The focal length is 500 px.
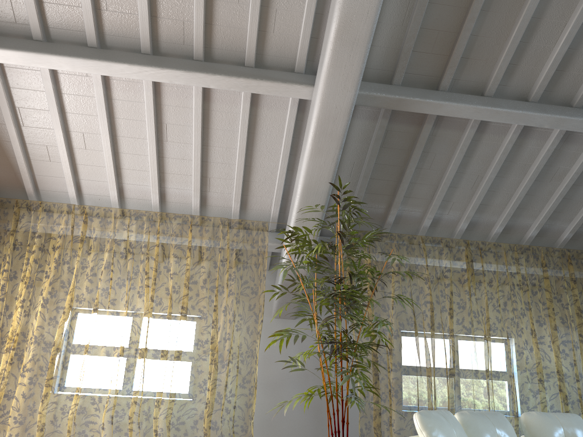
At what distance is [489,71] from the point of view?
4.41m

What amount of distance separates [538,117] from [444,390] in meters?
6.90

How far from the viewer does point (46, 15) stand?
13.1 feet

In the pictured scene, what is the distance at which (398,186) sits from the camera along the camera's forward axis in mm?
5309

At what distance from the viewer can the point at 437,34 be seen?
4.16 m

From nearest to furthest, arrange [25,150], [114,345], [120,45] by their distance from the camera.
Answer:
[120,45] → [25,150] → [114,345]

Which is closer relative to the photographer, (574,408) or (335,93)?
(335,93)

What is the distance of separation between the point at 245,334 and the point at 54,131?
8085mm

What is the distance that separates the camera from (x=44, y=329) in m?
12.8

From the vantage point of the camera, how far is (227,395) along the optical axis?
1107 centimetres

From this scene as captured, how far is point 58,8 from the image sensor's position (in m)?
3.96

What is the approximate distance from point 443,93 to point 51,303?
1182 cm

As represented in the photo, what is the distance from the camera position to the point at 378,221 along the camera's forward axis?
572 centimetres

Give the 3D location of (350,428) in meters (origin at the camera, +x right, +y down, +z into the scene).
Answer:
(0.68, 2.41, 5.79)

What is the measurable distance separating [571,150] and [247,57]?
131 inches

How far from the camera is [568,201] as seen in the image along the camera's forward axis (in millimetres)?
5535

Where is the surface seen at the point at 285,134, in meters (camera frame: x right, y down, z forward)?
(-0.06, -0.80, 4.77)

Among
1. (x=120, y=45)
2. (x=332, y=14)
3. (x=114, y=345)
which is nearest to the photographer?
(x=332, y=14)

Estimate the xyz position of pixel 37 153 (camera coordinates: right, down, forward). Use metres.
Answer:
(-2.50, -0.64, 4.98)

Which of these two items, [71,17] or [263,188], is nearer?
[71,17]

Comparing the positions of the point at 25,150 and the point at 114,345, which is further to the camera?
the point at 114,345

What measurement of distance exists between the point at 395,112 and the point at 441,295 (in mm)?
6904

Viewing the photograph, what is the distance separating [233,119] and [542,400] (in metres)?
11.8
